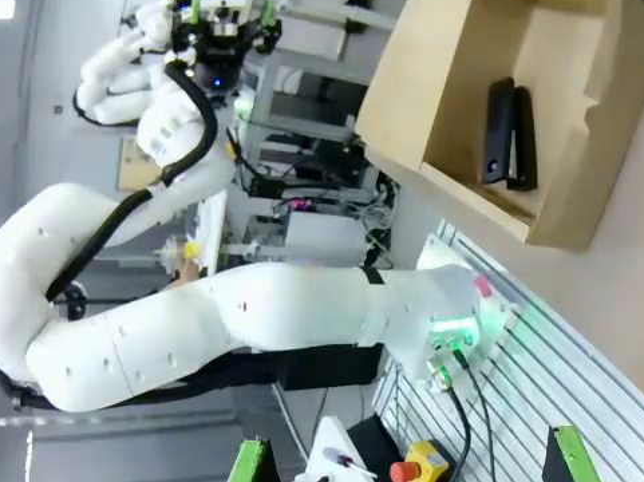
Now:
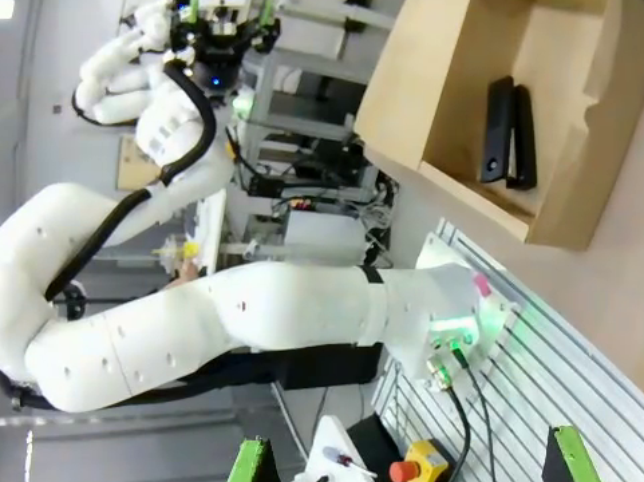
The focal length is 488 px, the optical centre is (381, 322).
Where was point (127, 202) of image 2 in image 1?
on the gripper
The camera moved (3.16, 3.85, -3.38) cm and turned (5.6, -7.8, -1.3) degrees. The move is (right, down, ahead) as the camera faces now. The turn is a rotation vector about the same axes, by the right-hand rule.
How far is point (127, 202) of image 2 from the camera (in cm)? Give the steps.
Same point in image 1: it moves with the camera, so can't triangulate
Depth: about 61.2 cm
